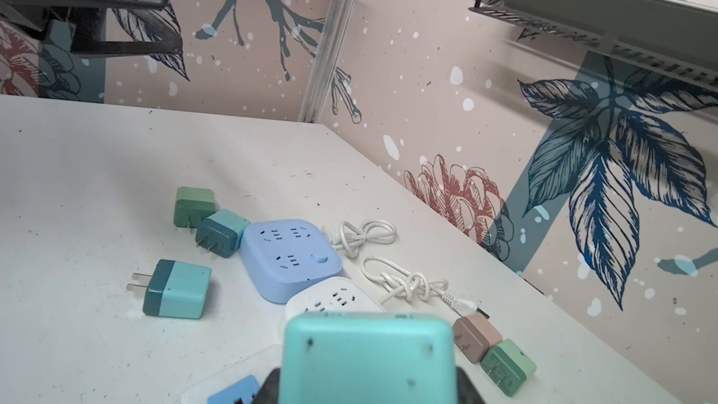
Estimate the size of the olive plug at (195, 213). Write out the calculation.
Actual span ≈ 4.4 cm
Edge pixels: (194, 228), (198, 188)
Span in pixels = √((198 - 194)² + (228 - 188)²) = 40 px
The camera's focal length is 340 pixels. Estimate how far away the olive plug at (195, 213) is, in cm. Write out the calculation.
Depth = focal length · actual span / span in pixels = 340 · 4.4 / 40 = 37.4 cm
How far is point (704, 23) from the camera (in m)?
0.337
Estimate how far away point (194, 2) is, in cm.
65.1
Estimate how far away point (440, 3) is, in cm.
70.7
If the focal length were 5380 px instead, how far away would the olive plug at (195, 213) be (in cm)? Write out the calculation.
Depth = focal length · actual span / span in pixels = 5380 · 4.4 / 40 = 591.8 cm
